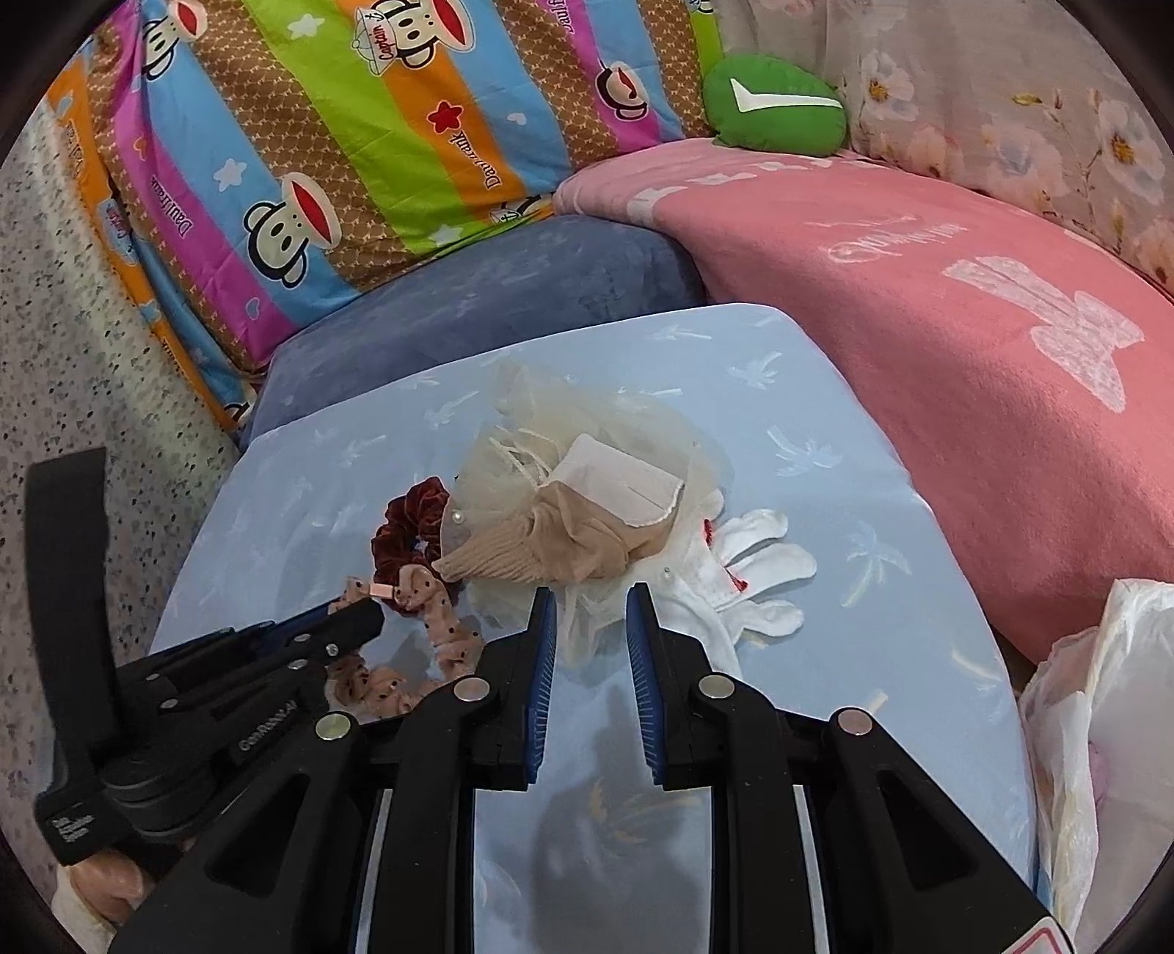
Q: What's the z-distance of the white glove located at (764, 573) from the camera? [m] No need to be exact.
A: 0.21 m
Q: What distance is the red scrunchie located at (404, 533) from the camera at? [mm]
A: 262 mm
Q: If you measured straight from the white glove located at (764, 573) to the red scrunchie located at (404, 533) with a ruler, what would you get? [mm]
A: 206 mm
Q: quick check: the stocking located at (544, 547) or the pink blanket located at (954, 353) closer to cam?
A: The stocking
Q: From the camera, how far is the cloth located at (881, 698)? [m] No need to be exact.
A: 0.15 m
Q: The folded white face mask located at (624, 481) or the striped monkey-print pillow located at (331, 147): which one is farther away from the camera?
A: The striped monkey-print pillow
